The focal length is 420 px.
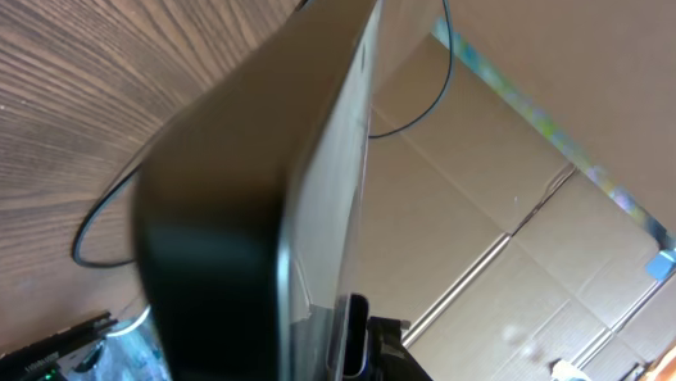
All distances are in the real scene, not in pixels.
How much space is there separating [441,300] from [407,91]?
0.477 meters

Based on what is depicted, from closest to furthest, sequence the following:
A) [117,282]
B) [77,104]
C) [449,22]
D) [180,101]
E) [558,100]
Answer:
[77,104], [180,101], [117,282], [558,100], [449,22]

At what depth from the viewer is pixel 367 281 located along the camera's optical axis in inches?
36.79

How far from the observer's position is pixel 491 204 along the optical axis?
93.4 cm

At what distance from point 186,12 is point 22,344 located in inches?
14.54

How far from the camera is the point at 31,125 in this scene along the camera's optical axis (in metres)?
0.200

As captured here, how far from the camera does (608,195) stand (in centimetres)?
92.1

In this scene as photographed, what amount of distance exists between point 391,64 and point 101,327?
0.672 metres

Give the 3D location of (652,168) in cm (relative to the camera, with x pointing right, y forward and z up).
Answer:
(56.1, 75.2, 3.9)

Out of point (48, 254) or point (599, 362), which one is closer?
point (48, 254)

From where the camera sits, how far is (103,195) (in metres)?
0.305

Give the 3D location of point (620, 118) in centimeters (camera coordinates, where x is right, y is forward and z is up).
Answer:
(47.7, 71.4, 12.1)

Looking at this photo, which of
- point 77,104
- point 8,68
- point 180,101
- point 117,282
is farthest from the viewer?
point 117,282

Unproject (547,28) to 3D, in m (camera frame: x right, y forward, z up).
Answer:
(0.336, 0.681, 0.260)

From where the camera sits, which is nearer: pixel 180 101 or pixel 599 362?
pixel 180 101

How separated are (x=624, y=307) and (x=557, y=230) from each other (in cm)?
22.0

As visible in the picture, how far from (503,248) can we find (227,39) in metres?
0.815

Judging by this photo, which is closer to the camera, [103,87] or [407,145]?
[103,87]

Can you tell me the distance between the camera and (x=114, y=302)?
1.736ft

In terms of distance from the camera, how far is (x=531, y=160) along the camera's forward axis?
3.063ft

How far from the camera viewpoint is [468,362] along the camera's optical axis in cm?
92.9

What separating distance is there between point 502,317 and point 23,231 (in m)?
0.913

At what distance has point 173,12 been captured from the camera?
224 mm
